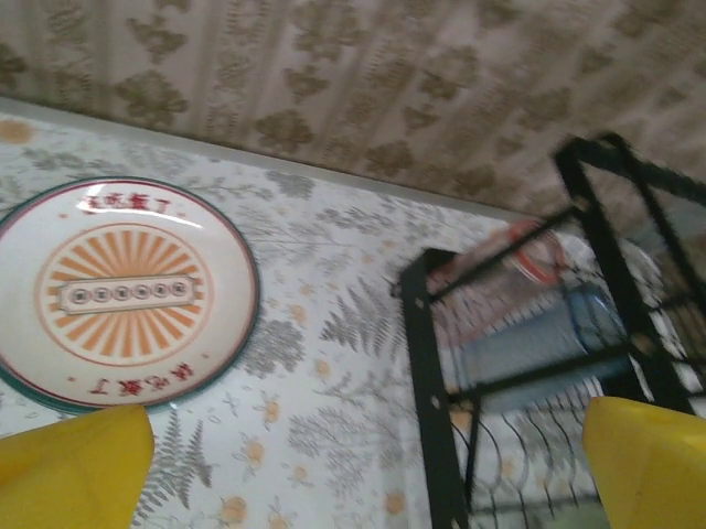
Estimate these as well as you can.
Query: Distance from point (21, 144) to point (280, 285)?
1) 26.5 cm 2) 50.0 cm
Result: 1
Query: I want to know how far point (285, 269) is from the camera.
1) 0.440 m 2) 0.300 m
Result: 1
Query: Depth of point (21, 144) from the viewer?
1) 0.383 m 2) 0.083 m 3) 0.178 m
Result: 1
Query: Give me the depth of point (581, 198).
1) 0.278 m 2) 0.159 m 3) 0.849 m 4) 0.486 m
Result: 1
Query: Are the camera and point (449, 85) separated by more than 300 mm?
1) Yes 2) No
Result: 1
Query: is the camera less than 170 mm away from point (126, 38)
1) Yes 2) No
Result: 2
